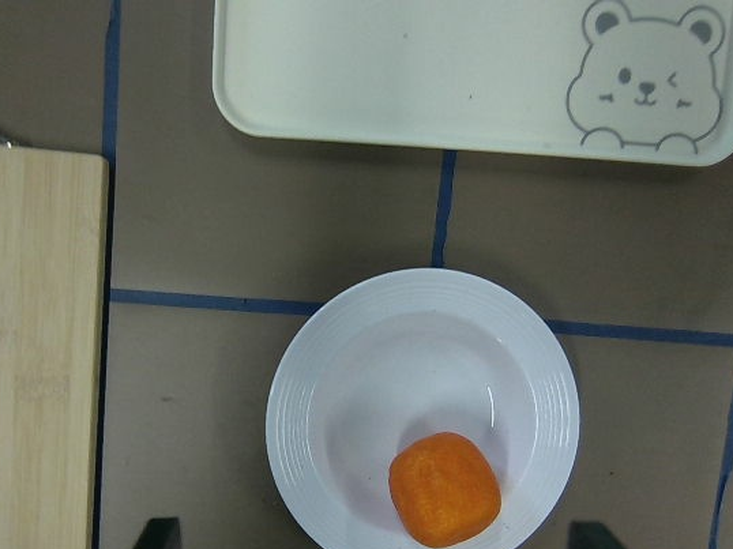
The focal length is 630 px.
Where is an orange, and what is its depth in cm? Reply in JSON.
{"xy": [446, 496], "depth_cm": 41.1}
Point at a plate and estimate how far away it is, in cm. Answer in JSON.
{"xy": [418, 353], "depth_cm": 45.9}
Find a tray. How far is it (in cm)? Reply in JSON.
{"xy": [630, 81], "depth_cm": 45.1}
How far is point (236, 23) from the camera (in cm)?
43.5
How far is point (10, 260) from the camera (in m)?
0.438
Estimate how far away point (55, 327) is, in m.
0.444
